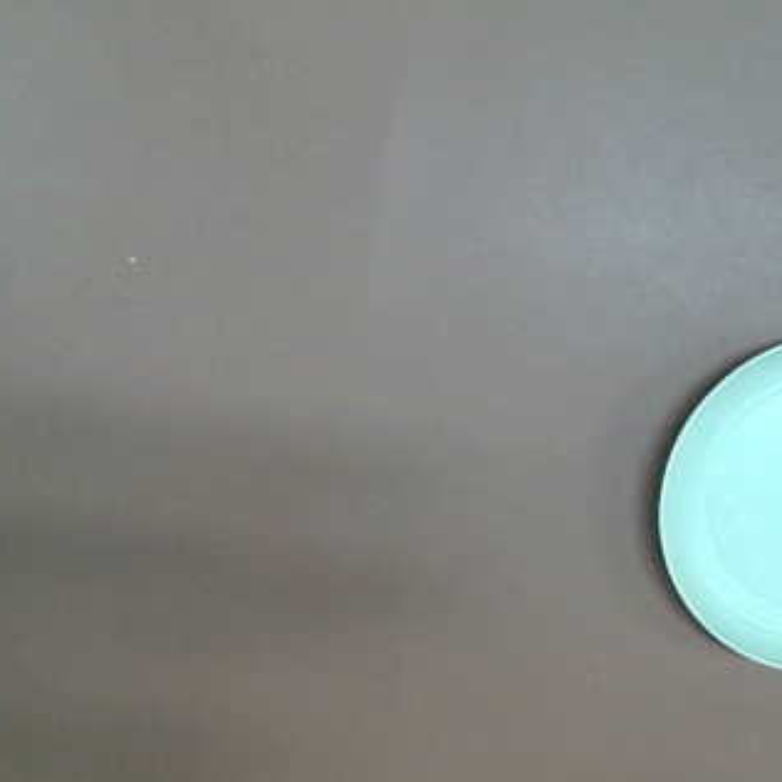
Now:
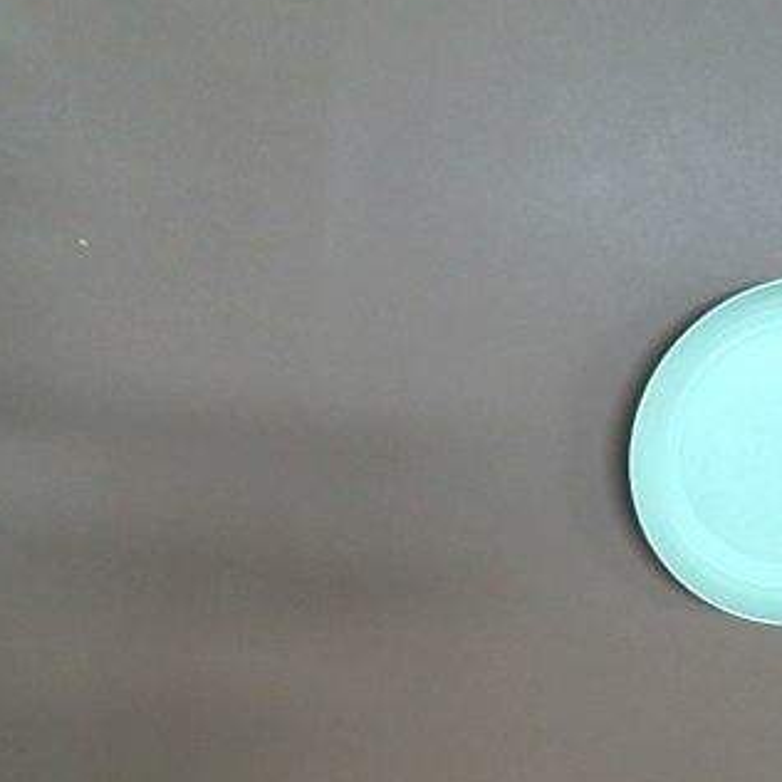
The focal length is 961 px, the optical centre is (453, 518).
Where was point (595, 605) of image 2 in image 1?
[615, 643]
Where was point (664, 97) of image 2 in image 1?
[712, 153]
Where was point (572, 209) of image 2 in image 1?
[617, 255]
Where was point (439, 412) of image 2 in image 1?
[474, 445]
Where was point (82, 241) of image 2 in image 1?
[132, 258]
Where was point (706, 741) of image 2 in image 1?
out of view
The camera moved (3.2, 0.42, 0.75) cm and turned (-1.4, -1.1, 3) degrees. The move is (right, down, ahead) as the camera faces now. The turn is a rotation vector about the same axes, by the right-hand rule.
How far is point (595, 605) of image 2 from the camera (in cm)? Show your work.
Same point in image 1: (615, 643)
Lens distortion: small
Without the rotation = (615, 643) rotated by (1.4, 1.1, -3) degrees = (639, 610)
Parallax in x = 639 - 595 = 44 px
Pixels from centre = 639 - 453 = 186 px
Depth = (focal length * move right - pixels from centre * move ahead) / parallax = (961 * 3.2 - 186 * 0.75) / 44 = (3075.2 - 139.5) / 44 = 2935.7 / 44 = 66.7 cm
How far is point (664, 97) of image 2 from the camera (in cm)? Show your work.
Same point in image 1: (712, 153)
Lens distortion: small
Without the rotation = (712, 153) rotated by (1.4, 1.1, -3) degrees = (714, 110)
Parallax in x = 714 - 664 = 50 px
Pixels from centre = 714 - 453 = 261 px
Depth = (focal length * move right - pixels from centre * move ahead) / parallax = (961 * 3.2 - 261 * 0.75) / 50 = (3075.2 - 195.75) / 50 = 2879.45 / 50 = 57.6 cm
